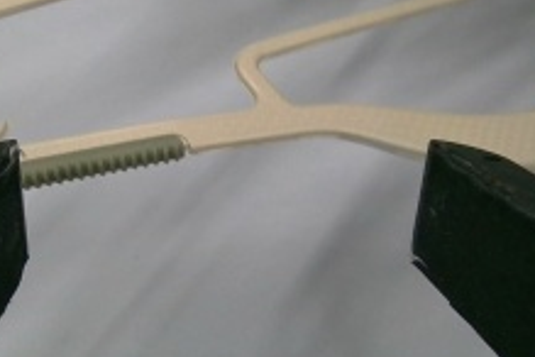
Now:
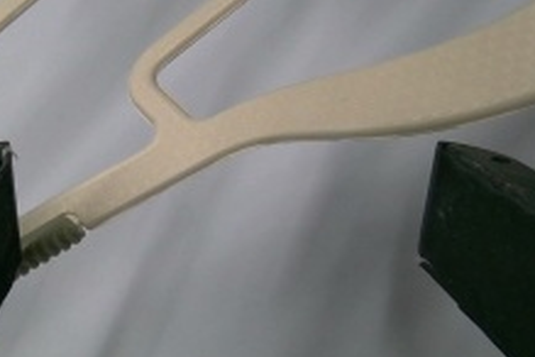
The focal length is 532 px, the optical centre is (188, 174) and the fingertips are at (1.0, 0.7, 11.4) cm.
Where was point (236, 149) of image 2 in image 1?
[321, 133]
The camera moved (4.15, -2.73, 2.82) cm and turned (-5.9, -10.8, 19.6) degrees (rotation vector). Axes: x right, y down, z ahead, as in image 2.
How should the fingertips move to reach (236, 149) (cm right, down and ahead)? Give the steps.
Match in image 1: (321, 133)
Lens distortion: small
With the camera's turn undone = (321, 133) rotated by (5.9, 10.8, -19.6) degrees = (402, 9)
Parallax in x = 402 - 236 = 166 px
Pixels from centre = 402 - 188 = 214 px
Depth = (focal length · move right - pixels from centre · move ahead) / parallax = (532 · 4.15 - 214 · 2.82) / 166 = (2207.8 - 603.48) / 166 = 1604.32 / 166 = 9.7 cm
Right of the camera = (x - centre x) · depth / focal length = (236 - 188) · 9.7 / 532 = 0.9 cm
Down from the camera = (y - centre y) · depth / focal length = (149 - 174) · 9.7 / 532 = -0.5 cm
From the fingertips = (right, down, depth) - fingertips = (0.9, -0.5, 9.7) - (1.0, 0.7, 11.4) = (-0.1, -1.2, -1.7) cm
Between the fingers? maybe
